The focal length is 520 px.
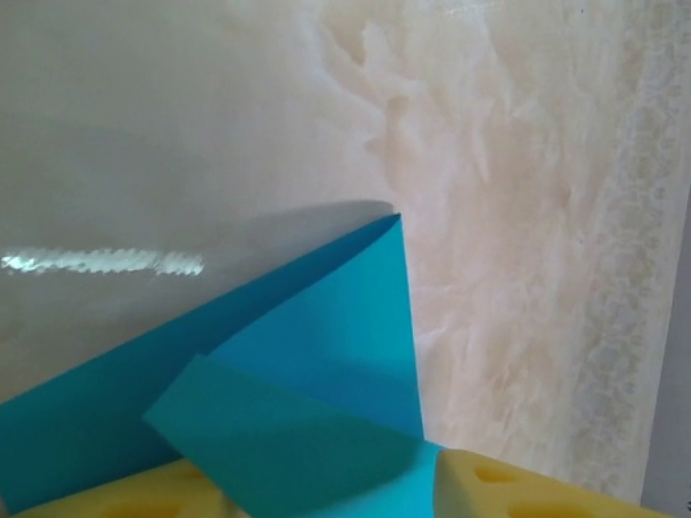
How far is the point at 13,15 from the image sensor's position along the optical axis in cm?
6.2

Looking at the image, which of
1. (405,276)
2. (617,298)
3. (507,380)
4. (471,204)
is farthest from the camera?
(617,298)

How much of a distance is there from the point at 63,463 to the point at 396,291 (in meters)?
0.081

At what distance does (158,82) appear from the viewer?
0.077 m

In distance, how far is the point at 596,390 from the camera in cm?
32.0

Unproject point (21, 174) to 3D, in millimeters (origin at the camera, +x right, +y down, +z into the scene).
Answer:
(-40, -10, 64)

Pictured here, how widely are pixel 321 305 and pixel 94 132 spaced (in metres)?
0.055

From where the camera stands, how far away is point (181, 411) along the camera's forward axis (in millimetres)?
76

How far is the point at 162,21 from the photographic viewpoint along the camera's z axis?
0.076m

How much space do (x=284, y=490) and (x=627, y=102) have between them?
296mm

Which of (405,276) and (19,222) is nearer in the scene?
(19,222)

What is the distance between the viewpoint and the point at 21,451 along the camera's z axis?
6.7 centimetres

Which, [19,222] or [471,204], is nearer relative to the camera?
[19,222]

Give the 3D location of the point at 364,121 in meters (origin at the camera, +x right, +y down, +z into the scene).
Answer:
(0.004, -0.030, 0.115)

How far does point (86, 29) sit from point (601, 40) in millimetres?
242

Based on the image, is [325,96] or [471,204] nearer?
[325,96]

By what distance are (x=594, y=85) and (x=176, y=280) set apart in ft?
0.751

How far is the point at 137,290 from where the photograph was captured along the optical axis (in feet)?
0.255

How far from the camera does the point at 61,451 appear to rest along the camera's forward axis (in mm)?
71

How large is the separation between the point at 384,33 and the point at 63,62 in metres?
0.072

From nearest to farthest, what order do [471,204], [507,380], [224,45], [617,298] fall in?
[224,45], [471,204], [507,380], [617,298]

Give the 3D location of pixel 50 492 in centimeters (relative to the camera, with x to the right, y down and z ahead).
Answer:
(-4.1, 3.3, 7.0)

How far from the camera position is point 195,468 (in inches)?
3.09
